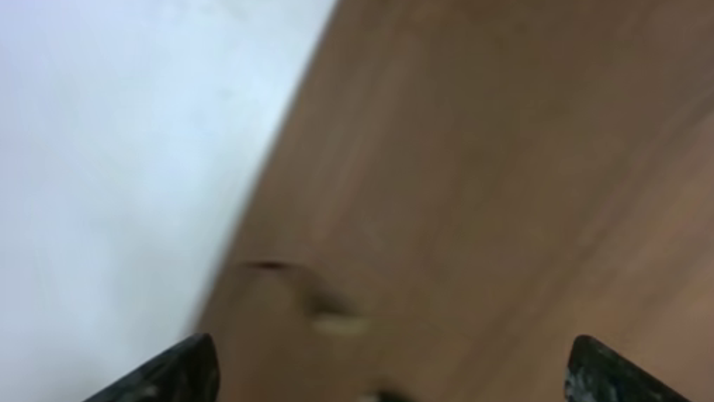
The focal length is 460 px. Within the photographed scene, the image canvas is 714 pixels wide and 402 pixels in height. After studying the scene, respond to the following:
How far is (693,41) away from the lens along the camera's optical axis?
355 mm

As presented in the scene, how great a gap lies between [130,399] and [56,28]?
1.370 feet

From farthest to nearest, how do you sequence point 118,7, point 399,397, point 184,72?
point 399,397
point 184,72
point 118,7

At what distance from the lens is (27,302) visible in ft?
1.668

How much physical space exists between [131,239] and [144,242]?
0.017m

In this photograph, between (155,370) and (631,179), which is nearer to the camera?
(155,370)

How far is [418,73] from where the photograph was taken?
1.674 ft

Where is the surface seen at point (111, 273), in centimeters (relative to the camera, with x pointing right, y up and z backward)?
(-29.1, -8.6, -56.3)

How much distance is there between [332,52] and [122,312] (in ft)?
1.412

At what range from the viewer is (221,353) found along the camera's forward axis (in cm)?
70.8

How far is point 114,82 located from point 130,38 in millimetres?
44

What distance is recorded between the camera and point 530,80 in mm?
435

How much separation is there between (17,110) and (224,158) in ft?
0.716

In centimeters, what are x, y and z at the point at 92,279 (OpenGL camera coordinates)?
(-30.6, -9.0, -54.8)

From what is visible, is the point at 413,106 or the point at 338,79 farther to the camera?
the point at 338,79

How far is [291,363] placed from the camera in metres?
0.621

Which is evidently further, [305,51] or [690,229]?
[305,51]

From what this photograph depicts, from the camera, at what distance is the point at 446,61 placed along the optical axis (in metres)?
0.490

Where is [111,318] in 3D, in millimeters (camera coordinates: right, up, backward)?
(-311, -149, -601)

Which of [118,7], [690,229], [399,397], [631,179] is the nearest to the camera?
[690,229]

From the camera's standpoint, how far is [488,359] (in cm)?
45.7

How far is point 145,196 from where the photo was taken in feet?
1.757

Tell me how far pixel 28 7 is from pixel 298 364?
0.475 meters
